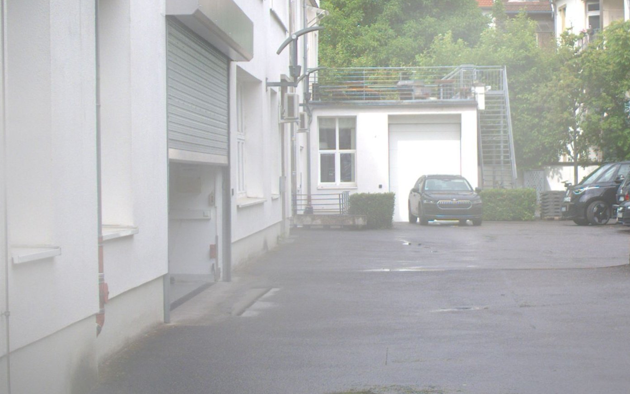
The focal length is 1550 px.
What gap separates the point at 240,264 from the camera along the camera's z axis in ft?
74.1

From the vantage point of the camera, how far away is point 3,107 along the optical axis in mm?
8605

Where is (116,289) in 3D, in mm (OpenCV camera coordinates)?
(-1530, 712, 11934)

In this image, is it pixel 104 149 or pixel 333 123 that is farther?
pixel 333 123

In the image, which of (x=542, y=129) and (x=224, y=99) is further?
(x=542, y=129)

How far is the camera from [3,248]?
858cm

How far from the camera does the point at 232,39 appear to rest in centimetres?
1858

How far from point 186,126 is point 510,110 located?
46.8 meters

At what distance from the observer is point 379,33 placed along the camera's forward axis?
78740 millimetres

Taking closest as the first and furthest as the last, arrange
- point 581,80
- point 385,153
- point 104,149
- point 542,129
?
point 104,149
point 385,153
point 581,80
point 542,129

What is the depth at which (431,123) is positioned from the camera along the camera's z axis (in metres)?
52.2

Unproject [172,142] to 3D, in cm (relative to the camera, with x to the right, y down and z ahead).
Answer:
(-145, -55, 1574)

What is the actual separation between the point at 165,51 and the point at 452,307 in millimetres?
5323

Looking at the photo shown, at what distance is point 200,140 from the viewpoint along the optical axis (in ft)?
59.2

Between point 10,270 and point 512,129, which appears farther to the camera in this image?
point 512,129

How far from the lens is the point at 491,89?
169 feet

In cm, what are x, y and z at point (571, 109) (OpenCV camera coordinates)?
(954, -323, 5753)

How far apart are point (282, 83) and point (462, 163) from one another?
75.7 feet

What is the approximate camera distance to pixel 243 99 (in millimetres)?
22779

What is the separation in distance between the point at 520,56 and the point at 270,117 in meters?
35.4

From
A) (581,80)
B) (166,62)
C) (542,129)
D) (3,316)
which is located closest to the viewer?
(3,316)

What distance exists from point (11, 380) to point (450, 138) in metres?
44.1

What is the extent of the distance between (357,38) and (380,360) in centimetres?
6639
